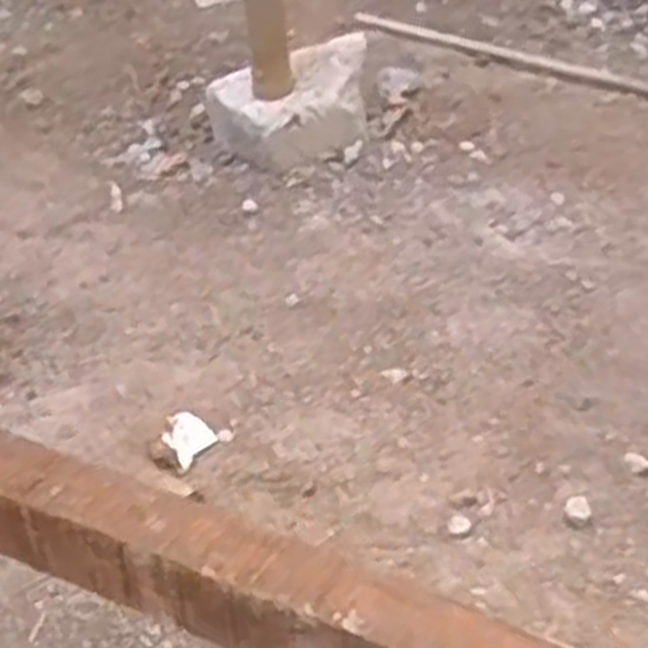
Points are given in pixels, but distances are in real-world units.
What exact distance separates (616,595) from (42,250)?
0.896m

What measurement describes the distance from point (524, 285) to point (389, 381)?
238 mm

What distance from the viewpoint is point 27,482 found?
0.500m

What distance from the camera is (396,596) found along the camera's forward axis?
433mm

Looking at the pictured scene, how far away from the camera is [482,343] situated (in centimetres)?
128.4

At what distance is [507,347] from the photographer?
1273 mm

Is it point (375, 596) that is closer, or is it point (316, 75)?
point (375, 596)

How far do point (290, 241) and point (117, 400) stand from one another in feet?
1.194

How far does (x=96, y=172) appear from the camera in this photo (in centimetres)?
168.9

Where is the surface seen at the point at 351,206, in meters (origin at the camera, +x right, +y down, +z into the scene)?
(0.038, -0.158, 1.520)

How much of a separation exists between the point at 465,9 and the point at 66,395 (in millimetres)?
1225

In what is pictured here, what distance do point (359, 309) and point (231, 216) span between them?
0.297m

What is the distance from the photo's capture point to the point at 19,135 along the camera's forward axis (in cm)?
180.4

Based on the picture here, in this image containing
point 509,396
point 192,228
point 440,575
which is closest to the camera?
point 440,575

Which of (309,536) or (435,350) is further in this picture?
(435,350)

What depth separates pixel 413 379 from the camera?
123.9 centimetres

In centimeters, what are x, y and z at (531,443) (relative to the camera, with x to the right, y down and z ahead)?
(22.1, 12.7, 115.5)

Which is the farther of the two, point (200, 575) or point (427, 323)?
point (427, 323)

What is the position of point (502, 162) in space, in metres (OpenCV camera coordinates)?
(0.260, -0.232, 1.636)

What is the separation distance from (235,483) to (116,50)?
1155 millimetres

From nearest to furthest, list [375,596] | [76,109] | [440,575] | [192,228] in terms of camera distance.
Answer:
1. [375,596]
2. [440,575]
3. [192,228]
4. [76,109]

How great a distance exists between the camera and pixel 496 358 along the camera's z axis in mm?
1261

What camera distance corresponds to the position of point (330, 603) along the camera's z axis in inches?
17.18
